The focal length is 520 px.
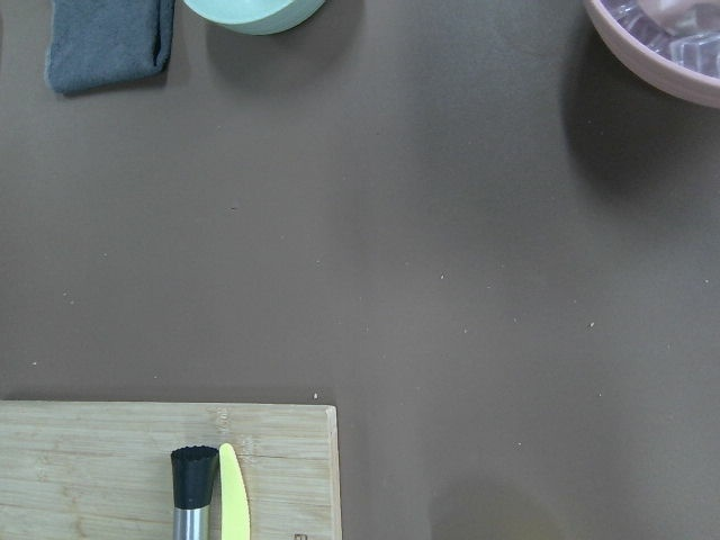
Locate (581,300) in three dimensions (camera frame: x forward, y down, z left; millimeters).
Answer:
(325, 20, -137)

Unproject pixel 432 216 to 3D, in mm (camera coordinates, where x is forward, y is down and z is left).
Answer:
(359, -36, -49)

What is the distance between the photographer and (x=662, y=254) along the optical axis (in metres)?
0.313

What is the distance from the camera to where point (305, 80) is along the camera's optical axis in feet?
1.303

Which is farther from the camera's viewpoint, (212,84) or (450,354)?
(212,84)

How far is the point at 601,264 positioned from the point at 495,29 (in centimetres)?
17.3

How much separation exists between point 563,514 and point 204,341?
280mm

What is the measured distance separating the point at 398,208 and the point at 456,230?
44mm

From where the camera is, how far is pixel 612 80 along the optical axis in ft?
1.077

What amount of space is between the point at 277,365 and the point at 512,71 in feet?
0.869

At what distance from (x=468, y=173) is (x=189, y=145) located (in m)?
0.229

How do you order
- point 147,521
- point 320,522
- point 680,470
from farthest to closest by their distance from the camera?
point 147,521 > point 320,522 > point 680,470

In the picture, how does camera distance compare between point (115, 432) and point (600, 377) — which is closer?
point (600, 377)

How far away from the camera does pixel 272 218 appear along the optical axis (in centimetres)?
39.8

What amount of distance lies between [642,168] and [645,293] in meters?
0.077

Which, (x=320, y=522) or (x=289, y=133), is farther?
(x=289, y=133)

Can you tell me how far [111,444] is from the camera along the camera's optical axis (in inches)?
16.16

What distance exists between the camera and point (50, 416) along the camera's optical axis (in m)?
0.433

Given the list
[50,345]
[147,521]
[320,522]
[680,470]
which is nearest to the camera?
[680,470]

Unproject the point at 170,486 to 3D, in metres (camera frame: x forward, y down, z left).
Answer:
(0.390, 0.164, 0.143)

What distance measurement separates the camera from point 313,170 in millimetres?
390

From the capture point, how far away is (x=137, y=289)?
17.07 inches

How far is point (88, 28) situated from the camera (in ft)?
1.497
